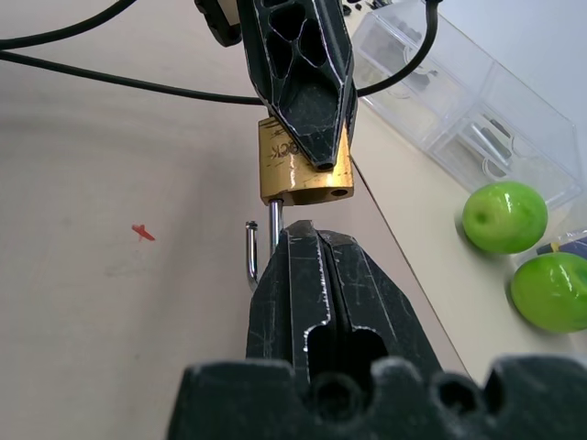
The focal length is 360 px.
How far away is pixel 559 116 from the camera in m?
0.482

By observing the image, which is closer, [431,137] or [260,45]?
[260,45]

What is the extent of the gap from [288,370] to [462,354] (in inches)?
11.76

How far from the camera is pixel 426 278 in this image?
1.086 feet

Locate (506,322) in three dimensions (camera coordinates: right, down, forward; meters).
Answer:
(0.212, 0.102, 0.352)

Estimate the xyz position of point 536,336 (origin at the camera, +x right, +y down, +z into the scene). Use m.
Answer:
(0.248, 0.120, 0.362)

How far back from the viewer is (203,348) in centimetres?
20.2

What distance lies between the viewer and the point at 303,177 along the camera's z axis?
10.4cm

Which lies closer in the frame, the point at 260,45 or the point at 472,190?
the point at 260,45

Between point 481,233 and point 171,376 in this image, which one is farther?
point 481,233

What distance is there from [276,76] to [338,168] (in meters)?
0.032

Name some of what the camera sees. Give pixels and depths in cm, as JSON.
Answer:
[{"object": "brass padlock", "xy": [303, 170], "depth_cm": 10.4}]

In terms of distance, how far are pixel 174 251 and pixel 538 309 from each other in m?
0.342

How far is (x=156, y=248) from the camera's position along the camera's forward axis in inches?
8.72

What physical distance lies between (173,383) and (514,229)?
336 millimetres

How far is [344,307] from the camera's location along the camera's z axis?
6.5 cm

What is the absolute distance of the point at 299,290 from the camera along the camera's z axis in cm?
6.6

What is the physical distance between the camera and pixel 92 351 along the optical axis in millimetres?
175
